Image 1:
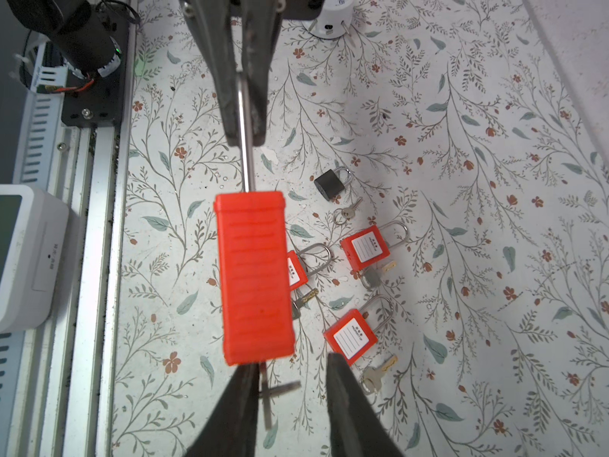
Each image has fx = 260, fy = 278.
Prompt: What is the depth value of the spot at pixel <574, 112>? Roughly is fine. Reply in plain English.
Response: About 441 millimetres from the camera.

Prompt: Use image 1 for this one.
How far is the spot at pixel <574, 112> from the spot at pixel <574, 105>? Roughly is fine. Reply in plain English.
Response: Close to 15 millimetres.

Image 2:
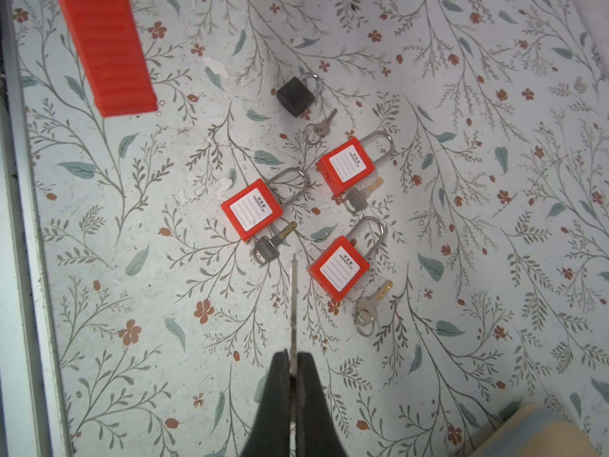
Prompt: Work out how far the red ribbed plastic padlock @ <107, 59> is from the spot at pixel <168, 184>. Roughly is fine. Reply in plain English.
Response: About 173 millimetres.

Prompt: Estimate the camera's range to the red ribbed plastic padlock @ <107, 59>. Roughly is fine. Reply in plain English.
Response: It's 83 millimetres away.

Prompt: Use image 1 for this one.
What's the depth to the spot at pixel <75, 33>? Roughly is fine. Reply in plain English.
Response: The depth is 279 millimetres.

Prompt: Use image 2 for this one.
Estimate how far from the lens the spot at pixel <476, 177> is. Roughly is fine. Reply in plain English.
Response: It's about 307 millimetres away.

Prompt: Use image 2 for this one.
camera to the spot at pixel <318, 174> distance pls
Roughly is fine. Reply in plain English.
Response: About 272 millimetres.

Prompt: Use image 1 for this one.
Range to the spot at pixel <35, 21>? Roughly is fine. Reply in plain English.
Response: Approximately 251 millimetres.

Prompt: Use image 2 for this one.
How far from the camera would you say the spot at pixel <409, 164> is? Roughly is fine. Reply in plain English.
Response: Depth: 293 millimetres.

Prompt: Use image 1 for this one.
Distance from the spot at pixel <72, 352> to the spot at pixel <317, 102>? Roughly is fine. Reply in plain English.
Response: About 418 millimetres.

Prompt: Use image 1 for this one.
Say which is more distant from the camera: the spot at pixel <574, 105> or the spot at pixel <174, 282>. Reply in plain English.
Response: I think the spot at pixel <574, 105>.

